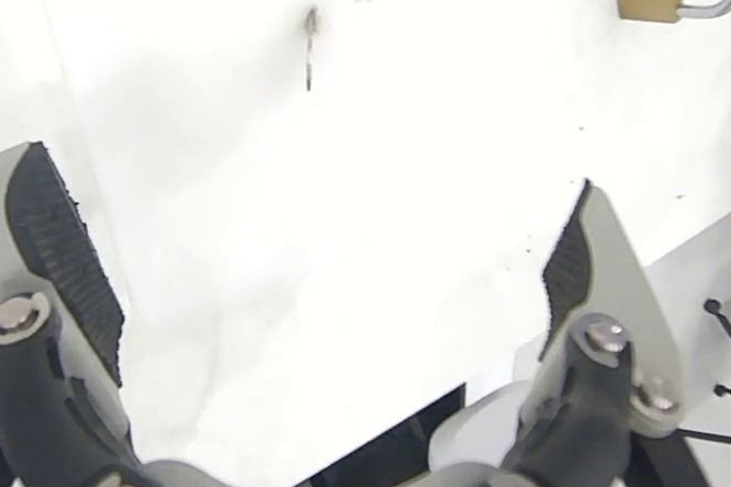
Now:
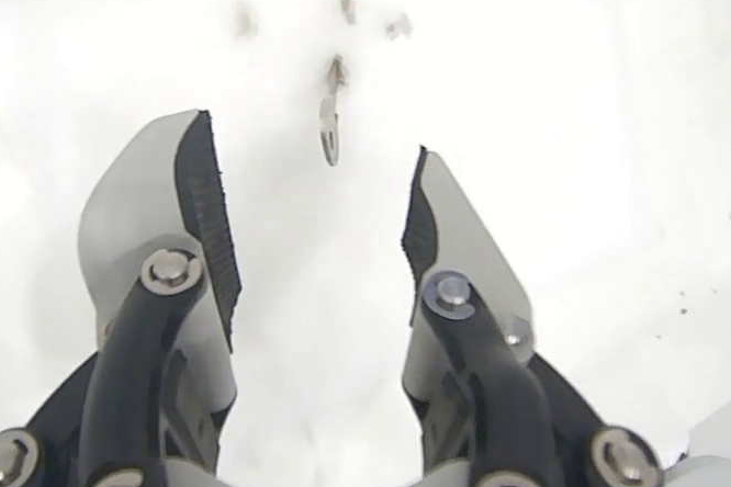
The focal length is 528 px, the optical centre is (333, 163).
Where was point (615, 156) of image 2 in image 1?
[499, 122]
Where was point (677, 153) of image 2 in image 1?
[542, 126]
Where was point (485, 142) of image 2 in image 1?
[411, 95]
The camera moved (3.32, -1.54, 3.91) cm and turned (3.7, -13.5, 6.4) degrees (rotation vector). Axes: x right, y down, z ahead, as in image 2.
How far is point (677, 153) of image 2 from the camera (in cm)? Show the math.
Same point in image 1: (542, 126)
Lens distortion: too large to triangulate
Estimated depth ~ 22.4 cm
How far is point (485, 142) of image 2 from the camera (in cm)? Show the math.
Same point in image 1: (411, 95)
Lens distortion: small
With the camera's turn undone = (411, 95) rotated by (-3.7, 13.5, -6.4) degrees = (537, 110)
Parallax in x = 537 - 485 = 52 px
Pixels from centre = 537 - 333 = 204 px
Depth = (focal length * move right - pixels from centre * move ahead) / parallax = (528 * 3.32 - 204 * 3.91) / 52 = (1752.96 - 797.64) / 52 = 955.32 / 52 = 18.4 cm
